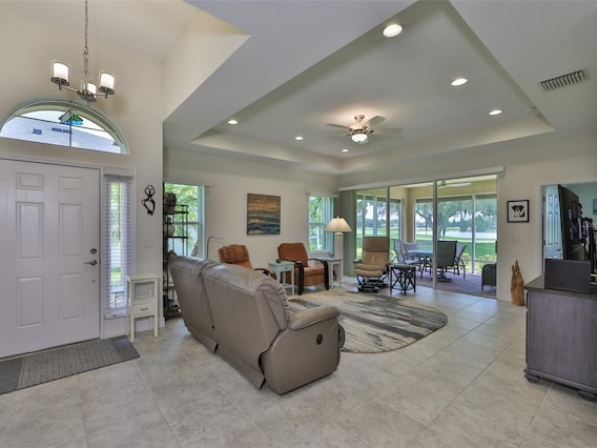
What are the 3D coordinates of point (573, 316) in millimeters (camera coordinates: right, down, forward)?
(2233, 749, 2541)

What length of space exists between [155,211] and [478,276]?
25.5 ft

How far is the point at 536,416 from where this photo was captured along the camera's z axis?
2210 millimetres

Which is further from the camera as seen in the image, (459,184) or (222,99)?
(459,184)

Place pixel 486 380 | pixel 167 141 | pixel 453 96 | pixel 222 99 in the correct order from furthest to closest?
pixel 167 141 > pixel 453 96 > pixel 222 99 > pixel 486 380

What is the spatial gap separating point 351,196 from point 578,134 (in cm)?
430

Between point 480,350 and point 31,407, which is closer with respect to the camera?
point 31,407

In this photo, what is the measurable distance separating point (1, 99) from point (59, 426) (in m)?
3.14

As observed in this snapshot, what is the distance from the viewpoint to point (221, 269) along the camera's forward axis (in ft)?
8.58

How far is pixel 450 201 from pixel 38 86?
295 inches

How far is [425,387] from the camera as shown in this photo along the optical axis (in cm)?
255

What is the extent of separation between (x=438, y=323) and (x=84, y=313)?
452 centimetres

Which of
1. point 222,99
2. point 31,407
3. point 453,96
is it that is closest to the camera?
point 31,407

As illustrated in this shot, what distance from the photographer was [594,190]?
19.8ft

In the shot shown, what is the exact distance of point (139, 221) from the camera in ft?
12.5

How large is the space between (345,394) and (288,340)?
68cm

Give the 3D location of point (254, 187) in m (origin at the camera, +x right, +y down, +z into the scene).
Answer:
(-0.95, -0.78, 6.39)

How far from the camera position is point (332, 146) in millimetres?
6346

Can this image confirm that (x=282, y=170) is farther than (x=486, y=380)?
Yes

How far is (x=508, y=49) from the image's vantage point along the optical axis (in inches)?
96.7

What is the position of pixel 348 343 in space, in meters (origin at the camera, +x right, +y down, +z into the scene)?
(0.56, 1.37, 3.45)

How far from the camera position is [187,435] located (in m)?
1.91

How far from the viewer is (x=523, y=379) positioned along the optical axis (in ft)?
8.95
